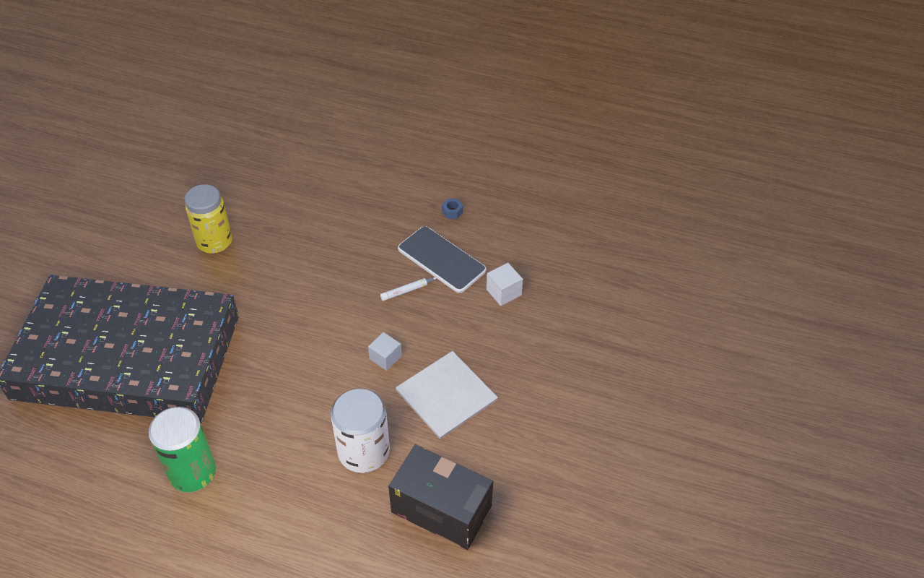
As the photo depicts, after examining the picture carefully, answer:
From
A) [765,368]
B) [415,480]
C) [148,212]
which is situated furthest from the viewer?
[148,212]

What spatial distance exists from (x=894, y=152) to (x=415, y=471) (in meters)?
1.111

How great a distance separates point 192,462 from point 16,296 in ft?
1.639

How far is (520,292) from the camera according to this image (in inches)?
62.11

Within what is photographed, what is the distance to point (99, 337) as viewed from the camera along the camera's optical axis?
145.4 centimetres

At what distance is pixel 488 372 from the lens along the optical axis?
1488 mm

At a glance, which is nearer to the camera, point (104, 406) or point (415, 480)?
point (415, 480)

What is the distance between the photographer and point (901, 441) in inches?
55.78

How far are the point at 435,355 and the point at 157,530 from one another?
0.469 meters

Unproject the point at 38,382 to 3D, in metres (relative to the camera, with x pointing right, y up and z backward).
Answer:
(-0.605, -0.134, -1.403)

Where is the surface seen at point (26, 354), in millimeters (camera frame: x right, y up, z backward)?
(-636, -95, -1434)

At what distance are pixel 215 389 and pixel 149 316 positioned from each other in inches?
5.91

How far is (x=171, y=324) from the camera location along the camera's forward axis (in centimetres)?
147.0

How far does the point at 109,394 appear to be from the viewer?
139.9 centimetres

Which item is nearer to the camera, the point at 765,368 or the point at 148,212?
the point at 765,368

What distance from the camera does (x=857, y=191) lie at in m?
1.740

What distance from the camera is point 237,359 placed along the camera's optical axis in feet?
4.920
